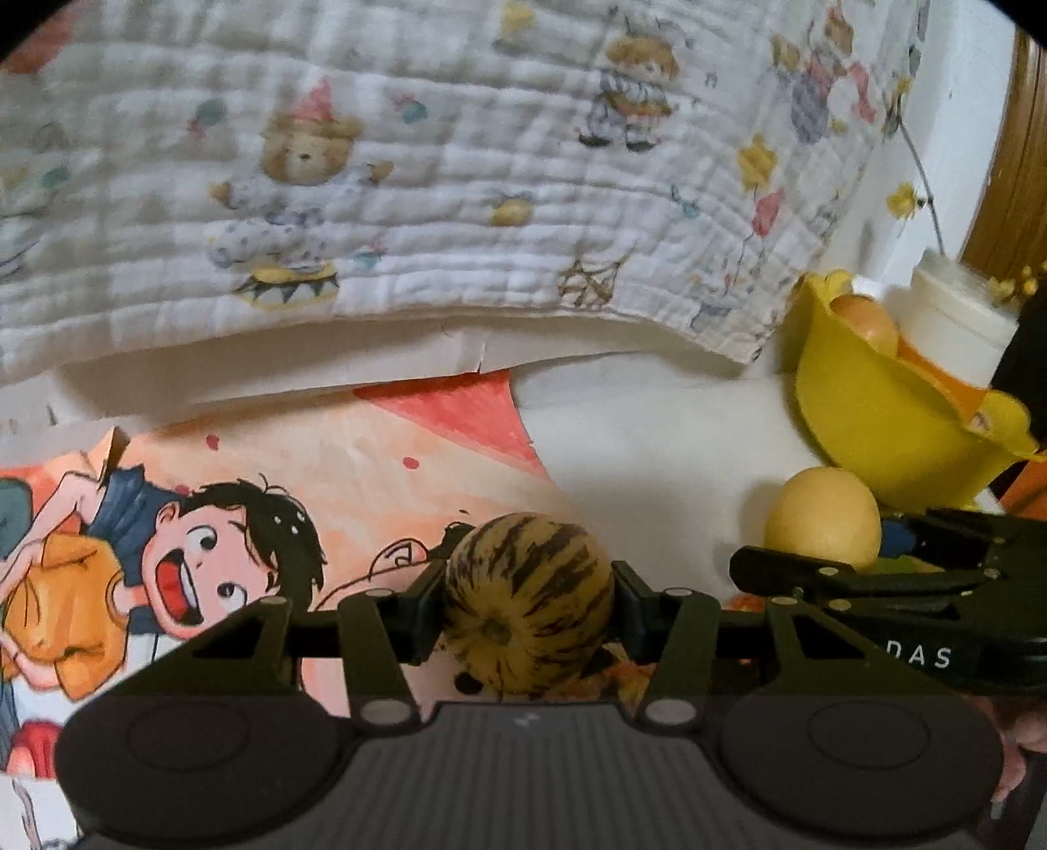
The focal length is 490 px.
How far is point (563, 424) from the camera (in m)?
0.259
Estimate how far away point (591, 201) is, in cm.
17.4
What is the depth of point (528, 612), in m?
0.111
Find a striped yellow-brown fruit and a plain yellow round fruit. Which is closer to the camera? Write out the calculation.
Striped yellow-brown fruit: at (529, 606), depth ~ 11.1 cm
Plain yellow round fruit: at (823, 514), depth ~ 16.5 cm
Compare the depths: 11.1 < 16.5
Answer: striped yellow-brown fruit
